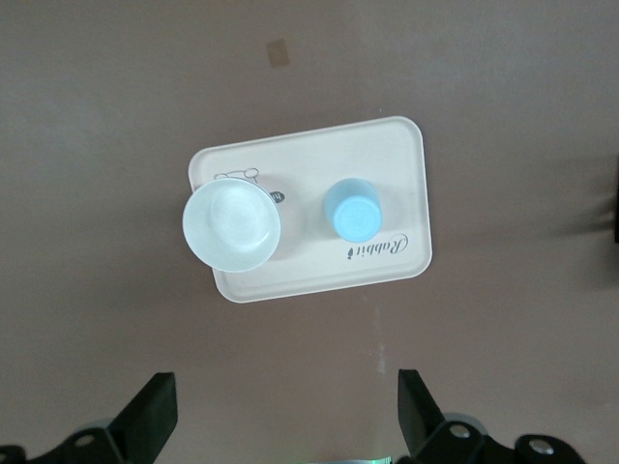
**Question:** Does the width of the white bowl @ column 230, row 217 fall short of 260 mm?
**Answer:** yes

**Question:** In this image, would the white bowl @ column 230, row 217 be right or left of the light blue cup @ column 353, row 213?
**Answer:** left

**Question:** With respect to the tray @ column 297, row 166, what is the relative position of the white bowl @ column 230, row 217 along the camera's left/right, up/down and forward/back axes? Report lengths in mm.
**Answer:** 88 mm to the left, 66 mm down, 2 mm forward

